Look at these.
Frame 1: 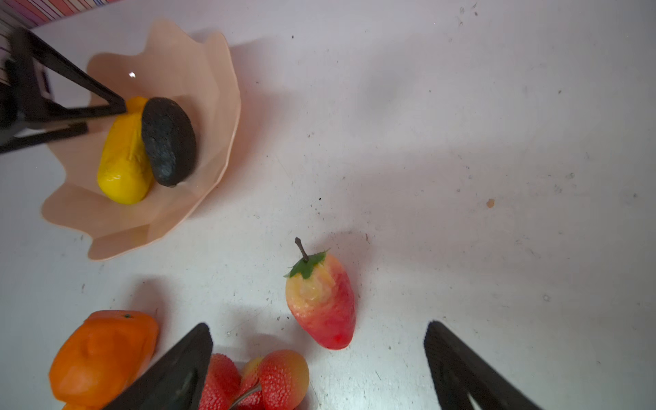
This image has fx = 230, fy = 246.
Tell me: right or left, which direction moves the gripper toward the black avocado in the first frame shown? Left
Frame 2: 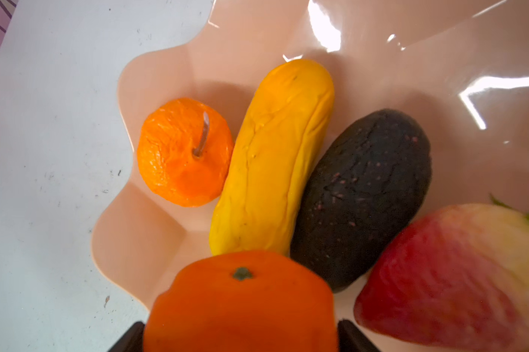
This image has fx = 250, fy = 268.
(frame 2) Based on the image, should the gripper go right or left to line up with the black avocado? Right
